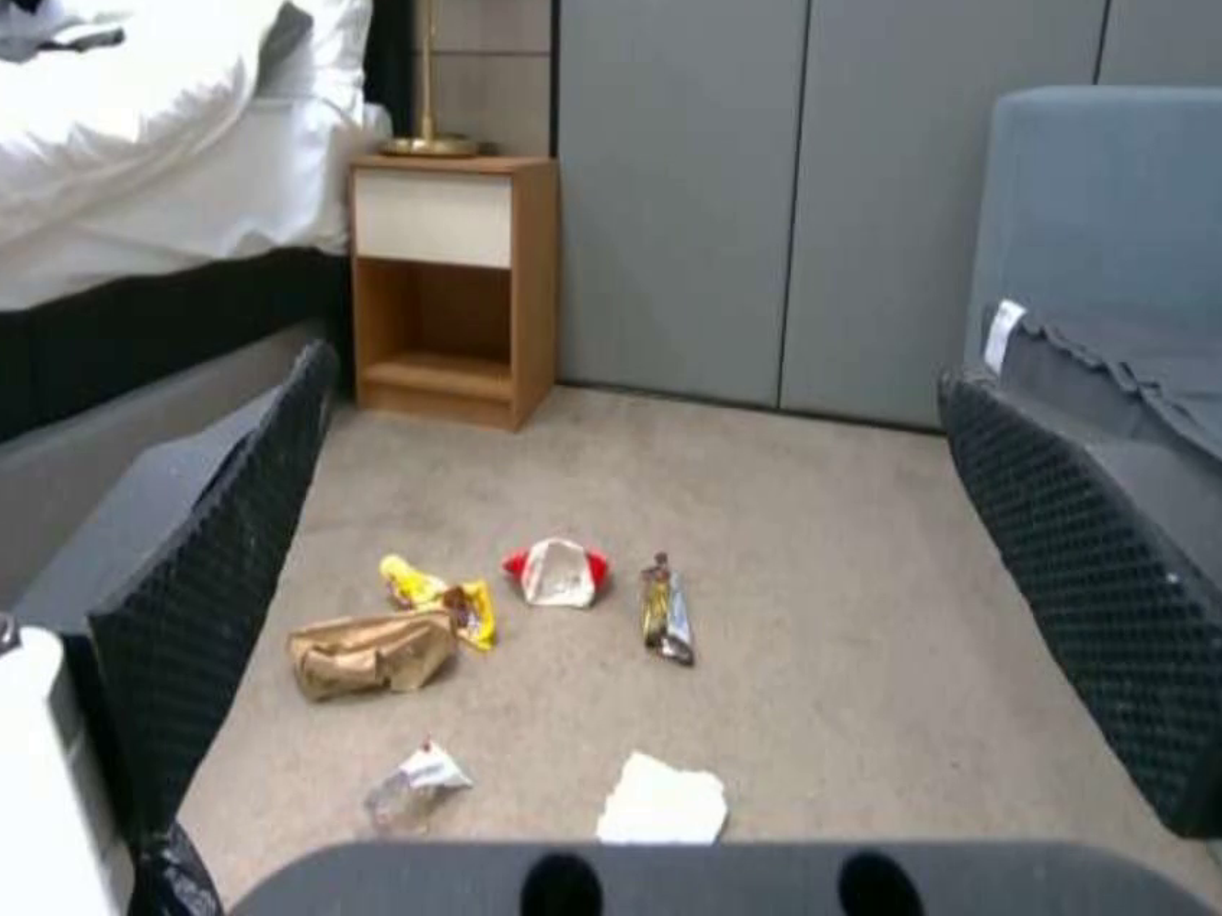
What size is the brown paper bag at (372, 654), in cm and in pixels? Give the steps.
Actual span ≈ 18.8 cm
Opposite edges: (293, 663), (455, 646)
Span in pixels = √((455 - 293)² + (663 - 646)²) = 163 px
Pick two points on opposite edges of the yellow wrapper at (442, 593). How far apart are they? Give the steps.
Actual span ≈ 18.1 cm
Opposite edges: (383, 561), (494, 622)
Span in pixels = √((494 - 383)² + (622 - 561)²) = 127 px
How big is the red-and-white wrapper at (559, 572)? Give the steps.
Actual span ≈ 14.7 cm
Opposite edges: (503, 569), (604, 575)
Span in pixels = √((604 - 503)² + (575 - 569)²) = 101 px
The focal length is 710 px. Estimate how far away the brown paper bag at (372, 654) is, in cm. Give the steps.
Distance from the camera = focal length × actual span / span in pixels = 710 × 18.8 / 163 = 81.9 cm
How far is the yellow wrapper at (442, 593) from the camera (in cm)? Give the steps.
Distance from the camera = focal length × actual span / span in pixels = 710 × 18.1 / 127 = 101.2 cm
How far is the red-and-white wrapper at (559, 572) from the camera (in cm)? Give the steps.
Distance from the camera = focal length × actual span / span in pixels = 710 × 14.7 / 101 = 103.3 cm
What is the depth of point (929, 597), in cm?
106.6
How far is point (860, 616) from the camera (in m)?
1.017
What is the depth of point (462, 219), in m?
1.464
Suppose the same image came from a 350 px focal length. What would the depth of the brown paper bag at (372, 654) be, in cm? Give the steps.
Distance from the camera = focal length × actual span / span in pixels = 350 × 18.8 / 163 = 40.4 cm
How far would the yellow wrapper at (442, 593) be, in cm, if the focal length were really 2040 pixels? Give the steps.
Distance from the camera = focal length × actual span / span in pixels = 2040 × 18.1 / 127 = 290.7 cm
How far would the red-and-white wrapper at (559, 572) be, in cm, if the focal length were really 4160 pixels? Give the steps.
Distance from the camera = focal length × actual span / span in pixels = 4160 × 14.7 / 101 = 605.5 cm
